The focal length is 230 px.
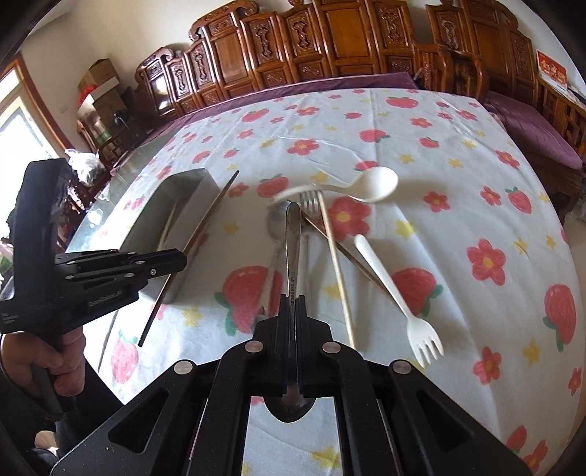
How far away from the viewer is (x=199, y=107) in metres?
1.29

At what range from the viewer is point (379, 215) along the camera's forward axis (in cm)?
24.7

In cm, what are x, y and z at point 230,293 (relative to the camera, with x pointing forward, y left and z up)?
(24.4, 6.9, -5.2)

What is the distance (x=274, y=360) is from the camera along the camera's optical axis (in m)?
0.08

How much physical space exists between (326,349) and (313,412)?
0.13 meters

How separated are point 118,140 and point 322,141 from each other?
185.6 centimetres

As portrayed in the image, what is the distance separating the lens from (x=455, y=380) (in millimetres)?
130

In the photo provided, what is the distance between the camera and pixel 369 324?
0.608 feet

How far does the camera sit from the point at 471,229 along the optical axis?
19.9cm

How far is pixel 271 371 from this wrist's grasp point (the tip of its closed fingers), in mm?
59

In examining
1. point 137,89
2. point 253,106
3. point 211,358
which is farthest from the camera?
point 137,89

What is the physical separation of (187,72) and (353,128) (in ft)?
4.91

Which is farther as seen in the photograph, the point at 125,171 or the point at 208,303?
the point at 125,171

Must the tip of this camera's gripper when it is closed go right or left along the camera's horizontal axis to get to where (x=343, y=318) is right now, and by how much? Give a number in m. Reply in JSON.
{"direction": "right", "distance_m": 0.046}

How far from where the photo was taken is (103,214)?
0.55 metres

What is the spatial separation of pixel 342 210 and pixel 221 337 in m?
0.20

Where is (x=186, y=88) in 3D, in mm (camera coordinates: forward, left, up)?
(1191, 756, 1136)

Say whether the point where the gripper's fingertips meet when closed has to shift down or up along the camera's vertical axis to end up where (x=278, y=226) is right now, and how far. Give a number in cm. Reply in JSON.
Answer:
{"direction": "up", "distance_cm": 6.3}

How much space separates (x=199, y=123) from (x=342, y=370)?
0.85m

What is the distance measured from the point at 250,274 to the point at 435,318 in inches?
7.84

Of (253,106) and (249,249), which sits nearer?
(249,249)

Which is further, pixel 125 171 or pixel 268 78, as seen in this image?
pixel 268 78

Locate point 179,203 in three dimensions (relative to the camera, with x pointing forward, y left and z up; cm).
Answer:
(38.3, 21.2, 8.3)

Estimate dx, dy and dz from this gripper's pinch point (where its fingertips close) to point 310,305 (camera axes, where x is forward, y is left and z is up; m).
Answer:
(0.083, -0.017, -0.020)

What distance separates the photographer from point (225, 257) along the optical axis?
0.907 feet

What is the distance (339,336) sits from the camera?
187 mm

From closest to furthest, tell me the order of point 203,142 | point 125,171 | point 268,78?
1. point 203,142
2. point 125,171
3. point 268,78
